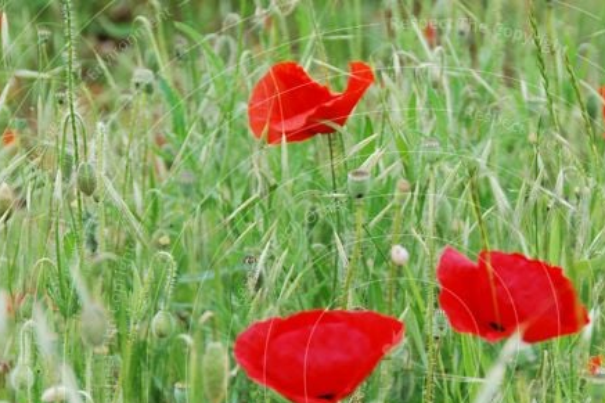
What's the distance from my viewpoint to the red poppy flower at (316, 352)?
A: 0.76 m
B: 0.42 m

A

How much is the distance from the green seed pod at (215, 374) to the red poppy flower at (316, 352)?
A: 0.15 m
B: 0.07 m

B

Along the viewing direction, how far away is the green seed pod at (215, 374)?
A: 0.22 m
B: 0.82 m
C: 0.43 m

B

